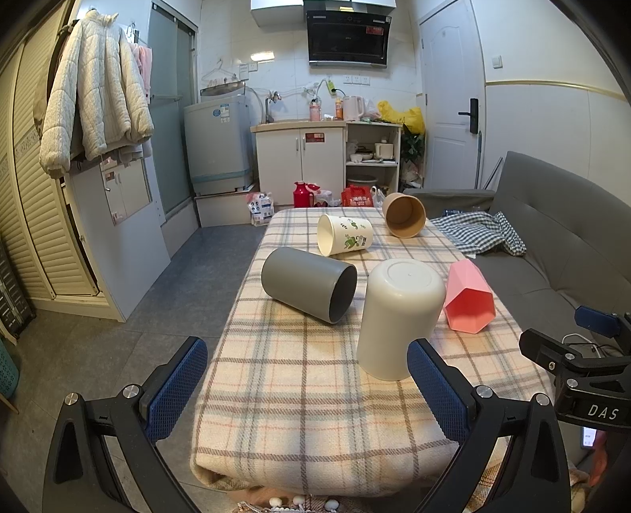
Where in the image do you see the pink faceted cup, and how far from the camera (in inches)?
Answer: (469, 298), 9 inches
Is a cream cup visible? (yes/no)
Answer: Yes.
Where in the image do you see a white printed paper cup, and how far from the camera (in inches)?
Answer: (343, 235), 15 inches
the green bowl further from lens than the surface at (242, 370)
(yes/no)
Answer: No green bowl visible.
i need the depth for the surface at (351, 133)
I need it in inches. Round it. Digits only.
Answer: 77
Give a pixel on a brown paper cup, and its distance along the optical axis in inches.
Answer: (405, 215), 21 inches
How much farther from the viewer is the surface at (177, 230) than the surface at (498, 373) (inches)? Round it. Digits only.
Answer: 57
